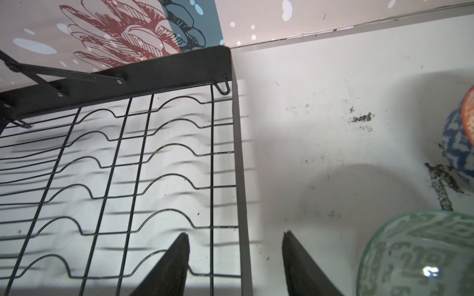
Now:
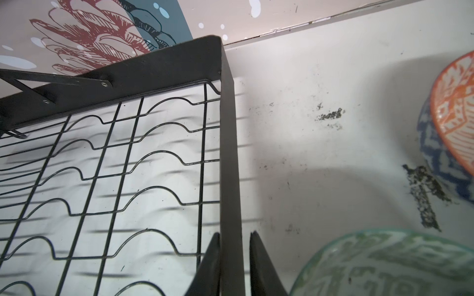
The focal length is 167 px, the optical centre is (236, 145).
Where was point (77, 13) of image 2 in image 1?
[111, 3]
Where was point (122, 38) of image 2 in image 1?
[152, 30]
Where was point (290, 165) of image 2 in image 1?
[328, 161]
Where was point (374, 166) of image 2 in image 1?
[401, 163]
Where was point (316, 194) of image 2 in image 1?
[353, 186]
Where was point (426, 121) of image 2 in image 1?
[456, 129]
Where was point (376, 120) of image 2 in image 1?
[401, 125]
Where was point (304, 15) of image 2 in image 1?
[330, 23]
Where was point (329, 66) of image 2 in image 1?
[358, 73]
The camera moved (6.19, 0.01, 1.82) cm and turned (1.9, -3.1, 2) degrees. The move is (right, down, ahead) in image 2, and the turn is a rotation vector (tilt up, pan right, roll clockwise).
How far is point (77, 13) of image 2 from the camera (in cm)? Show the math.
Match in image 1: (111, 3)
Lens distortion: small, but non-square pixels can throw off triangulation
Depth ≈ 26.7 cm
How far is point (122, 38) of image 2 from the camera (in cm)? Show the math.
Match in image 1: (152, 30)
Lens distortion: small, but non-square pixels can throw off triangulation
Depth ≈ 29.7 cm
